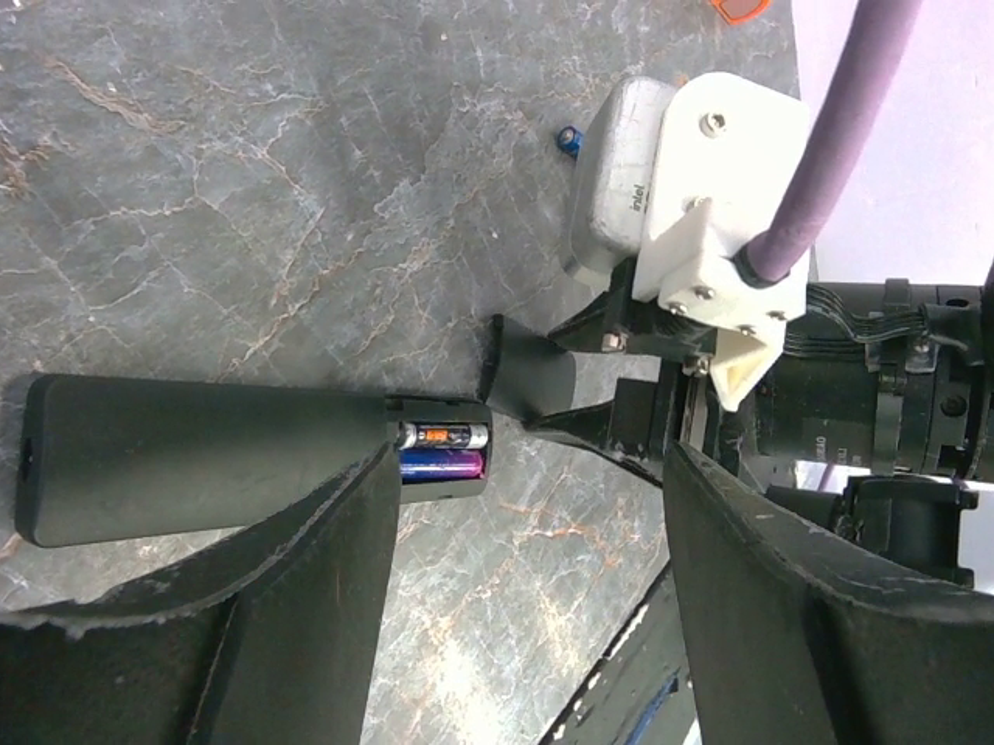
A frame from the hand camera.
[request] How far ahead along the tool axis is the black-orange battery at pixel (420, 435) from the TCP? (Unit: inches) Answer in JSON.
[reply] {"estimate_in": 1.9}
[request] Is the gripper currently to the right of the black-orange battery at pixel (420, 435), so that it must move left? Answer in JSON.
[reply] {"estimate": true}
